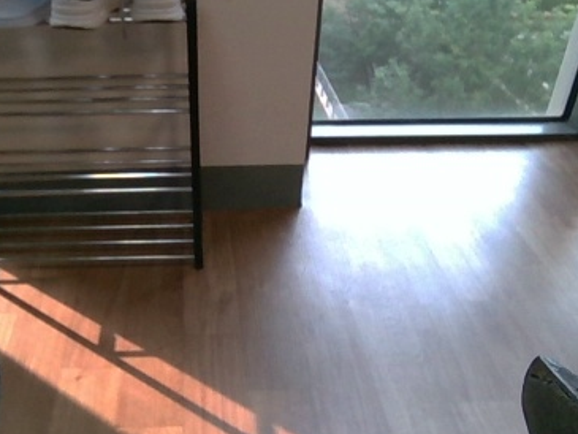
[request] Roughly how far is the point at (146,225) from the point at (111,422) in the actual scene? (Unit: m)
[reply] 0.502m
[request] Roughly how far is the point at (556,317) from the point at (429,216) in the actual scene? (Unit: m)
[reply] 0.368m
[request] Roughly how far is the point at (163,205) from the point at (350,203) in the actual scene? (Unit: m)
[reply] 0.420m
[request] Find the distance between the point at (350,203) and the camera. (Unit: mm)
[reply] Its depth is about 1451mm.
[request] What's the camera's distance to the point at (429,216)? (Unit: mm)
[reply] It's 1430mm away.
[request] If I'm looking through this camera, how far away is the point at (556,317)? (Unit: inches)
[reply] The camera is 45.1in from the point at (556,317).
